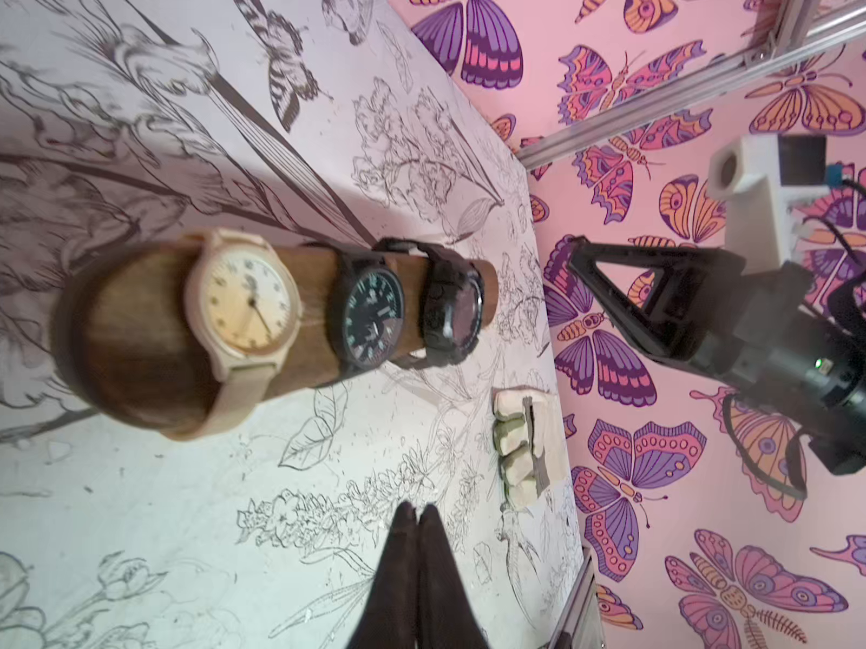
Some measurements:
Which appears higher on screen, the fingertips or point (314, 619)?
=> the fingertips
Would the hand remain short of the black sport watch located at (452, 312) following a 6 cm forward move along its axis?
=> yes
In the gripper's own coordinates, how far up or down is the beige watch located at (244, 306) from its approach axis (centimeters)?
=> 4 cm up
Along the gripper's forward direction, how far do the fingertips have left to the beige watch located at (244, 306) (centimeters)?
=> 3 cm
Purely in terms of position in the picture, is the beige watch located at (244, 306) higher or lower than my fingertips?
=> higher
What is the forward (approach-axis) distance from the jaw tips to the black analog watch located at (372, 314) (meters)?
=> 0.07 m
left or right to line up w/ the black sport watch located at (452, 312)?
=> right
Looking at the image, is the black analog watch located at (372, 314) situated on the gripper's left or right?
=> left
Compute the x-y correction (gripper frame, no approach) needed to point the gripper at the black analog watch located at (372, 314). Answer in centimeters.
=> 2 cm left; 2 cm up
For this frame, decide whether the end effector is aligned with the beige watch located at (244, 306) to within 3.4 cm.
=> no
